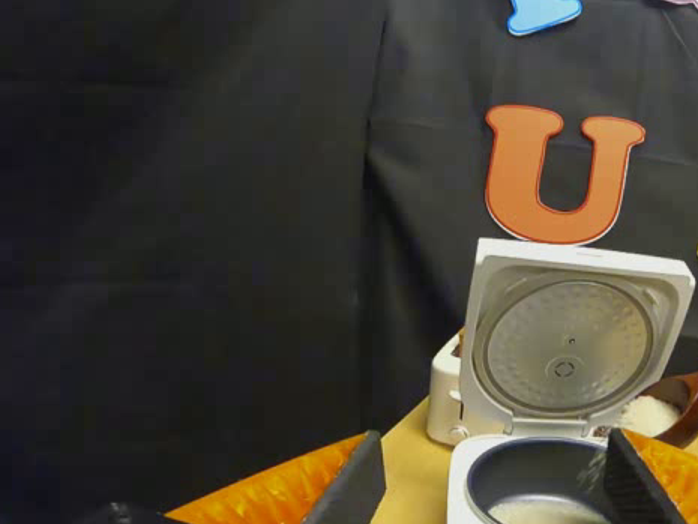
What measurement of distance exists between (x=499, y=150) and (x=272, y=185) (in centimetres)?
44.0

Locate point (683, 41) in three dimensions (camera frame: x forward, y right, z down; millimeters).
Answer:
(665, 612, -499)

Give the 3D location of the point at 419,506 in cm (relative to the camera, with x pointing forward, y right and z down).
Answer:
(51.4, 6.0, 33.8)

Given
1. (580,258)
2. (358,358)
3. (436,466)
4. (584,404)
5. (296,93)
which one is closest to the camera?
(580,258)

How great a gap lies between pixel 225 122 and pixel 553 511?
2.561 feet

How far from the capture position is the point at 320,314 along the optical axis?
3.181 ft

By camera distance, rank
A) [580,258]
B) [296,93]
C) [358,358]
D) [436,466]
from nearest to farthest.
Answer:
1. [580,258]
2. [436,466]
3. [296,93]
4. [358,358]

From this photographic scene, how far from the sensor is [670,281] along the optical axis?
36.0 centimetres

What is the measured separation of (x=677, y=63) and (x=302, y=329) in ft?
3.122

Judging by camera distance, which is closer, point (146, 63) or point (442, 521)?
point (442, 521)

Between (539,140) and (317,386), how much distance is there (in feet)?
2.393

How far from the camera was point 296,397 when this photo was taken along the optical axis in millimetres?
958

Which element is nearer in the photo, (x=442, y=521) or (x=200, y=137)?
(x=442, y=521)

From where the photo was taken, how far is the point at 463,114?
898 mm

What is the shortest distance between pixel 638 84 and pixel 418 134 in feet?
1.503

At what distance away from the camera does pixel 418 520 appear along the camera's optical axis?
19.17 inches

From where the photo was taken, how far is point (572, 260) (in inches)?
15.05

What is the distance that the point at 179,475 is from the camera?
797 millimetres

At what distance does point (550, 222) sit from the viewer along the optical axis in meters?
0.845

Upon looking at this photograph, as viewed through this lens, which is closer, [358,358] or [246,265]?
[246,265]

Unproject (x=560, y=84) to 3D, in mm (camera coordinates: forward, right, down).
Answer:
(806, 393, -398)

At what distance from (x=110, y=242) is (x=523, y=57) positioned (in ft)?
2.774

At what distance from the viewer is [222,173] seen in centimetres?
77.6
